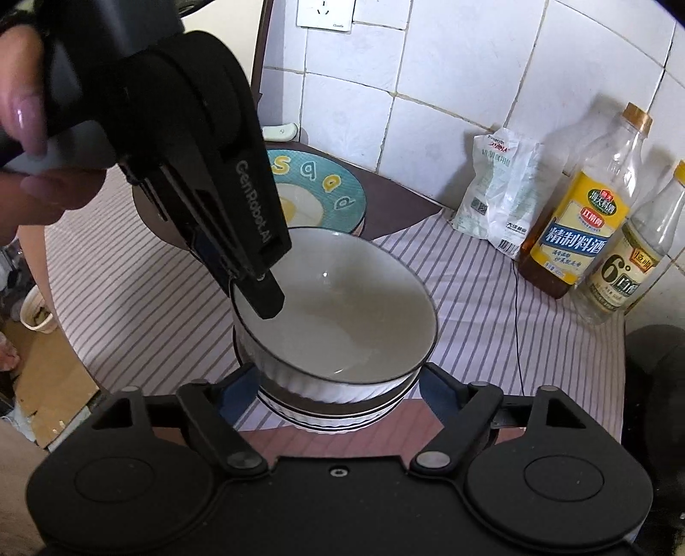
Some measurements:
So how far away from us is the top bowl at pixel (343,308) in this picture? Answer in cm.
That's 16.4 cm.
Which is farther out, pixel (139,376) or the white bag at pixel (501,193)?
I'd go with the white bag at pixel (501,193).
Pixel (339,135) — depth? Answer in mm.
Roughly 430 mm.
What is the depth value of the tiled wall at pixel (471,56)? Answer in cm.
The depth is 25.8 cm.
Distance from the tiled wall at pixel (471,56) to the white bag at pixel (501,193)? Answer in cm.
Just about 16.8 cm.
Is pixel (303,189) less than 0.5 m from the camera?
Yes
